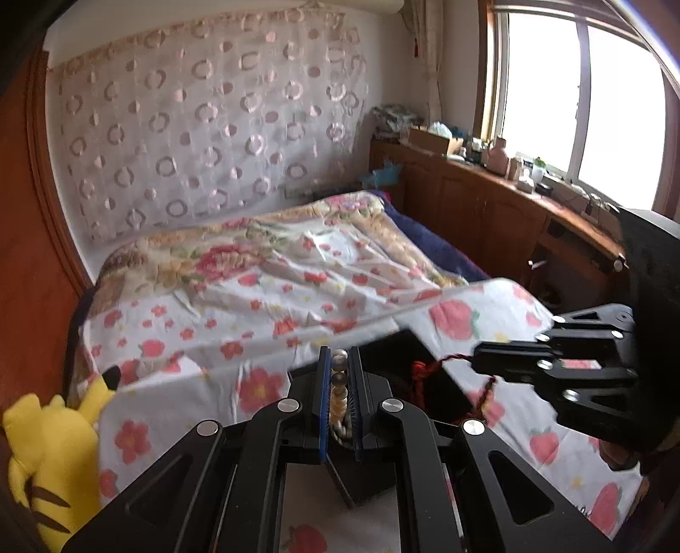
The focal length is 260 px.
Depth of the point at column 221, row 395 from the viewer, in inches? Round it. ~10 inches.
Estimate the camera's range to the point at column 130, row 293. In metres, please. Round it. ~0.69 metres.
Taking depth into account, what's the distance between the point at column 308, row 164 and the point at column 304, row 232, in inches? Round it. ~44 inches.
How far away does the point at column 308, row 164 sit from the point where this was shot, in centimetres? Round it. ~182 centimetres.
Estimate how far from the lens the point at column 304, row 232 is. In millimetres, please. ~986 millimetres.
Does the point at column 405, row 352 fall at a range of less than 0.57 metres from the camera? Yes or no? Yes.
